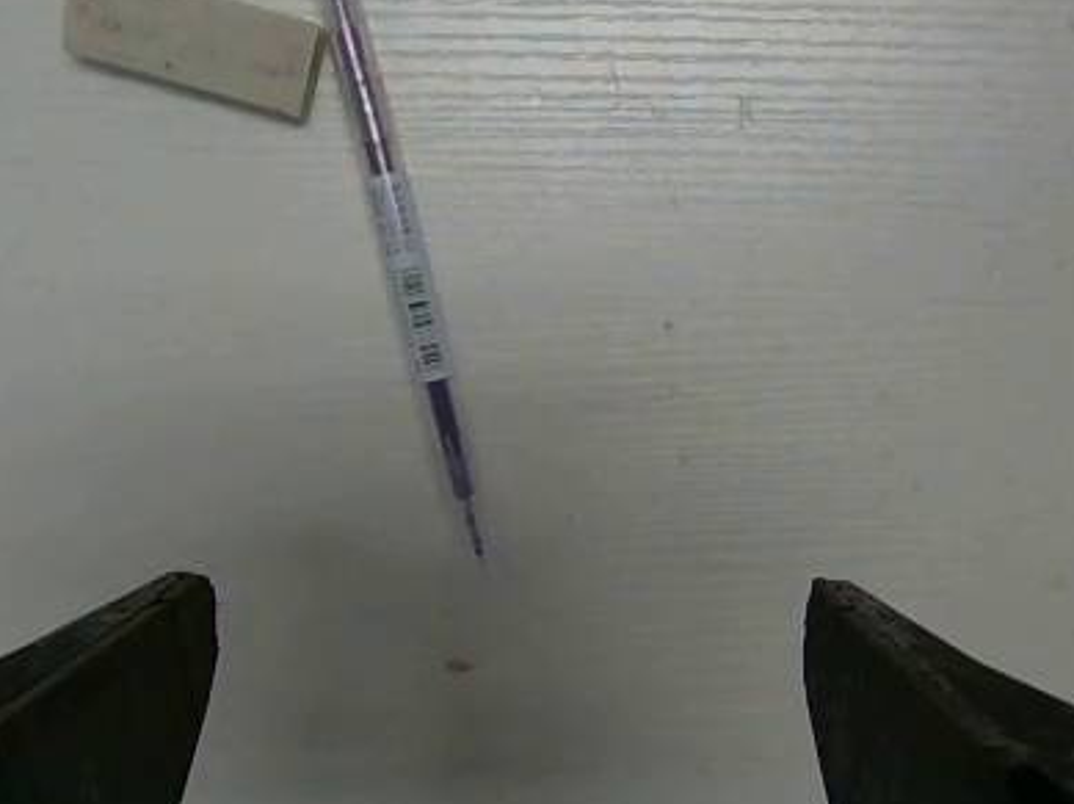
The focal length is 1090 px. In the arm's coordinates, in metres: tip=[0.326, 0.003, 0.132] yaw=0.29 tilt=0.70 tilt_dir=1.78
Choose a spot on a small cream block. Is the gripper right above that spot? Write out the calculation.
Small cream block: at (131, 20)
Going straight down, the gripper lands at: (492, 458)
Error right in the image ≈ -0.078 m
Error up in the image ≈ 0.099 m
Image right, in the arm's axes = (cos(yaw), sin(yaw)) = (cos(0.29), sin(0.29)) = (0.958, 0.286)
Image up, in the arm's axes = (-sin(yaw), cos(yaw)) = (-0.286, 0.958)
Move = error right × image right + error up × image up = -0.078 × (0.958, 0.286) + 0.099 × (-0.286, 0.958) = (-0.103, 0.073) m
Goal = tip + move = (0.326, 0.003) + (-0.103, 0.073) = (0.223, 0.076) m
Distance to move = √((-0.103)² + 0.073²) = 0.126 m
Lined up (within 0.02 m)? 0.126 ≥ 0.02, so no
